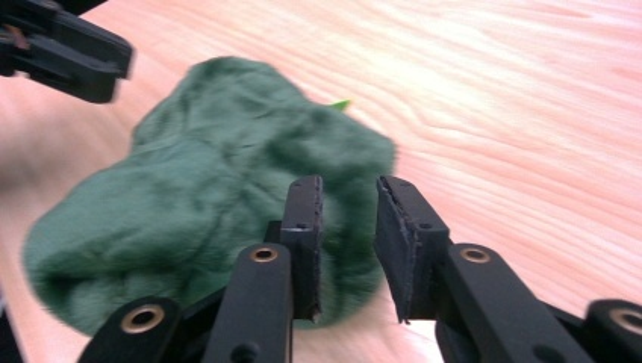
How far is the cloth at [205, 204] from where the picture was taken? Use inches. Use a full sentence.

The cloth at [205, 204] appears at a camera distance of 6 in.

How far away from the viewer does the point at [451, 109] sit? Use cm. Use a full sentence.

The camera sees the point at [451, 109] at a depth of 22 cm.

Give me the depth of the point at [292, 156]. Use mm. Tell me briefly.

The point at [292, 156] sits 154 mm from the camera.

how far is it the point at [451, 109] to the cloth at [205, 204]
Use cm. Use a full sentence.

The actual distance between the point at [451, 109] and the cloth at [205, 204] is close to 17 cm.

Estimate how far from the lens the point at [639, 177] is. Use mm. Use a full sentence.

From the viewpoint of this photo, the point at [639, 177] is 167 mm away.

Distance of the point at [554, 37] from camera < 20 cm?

no

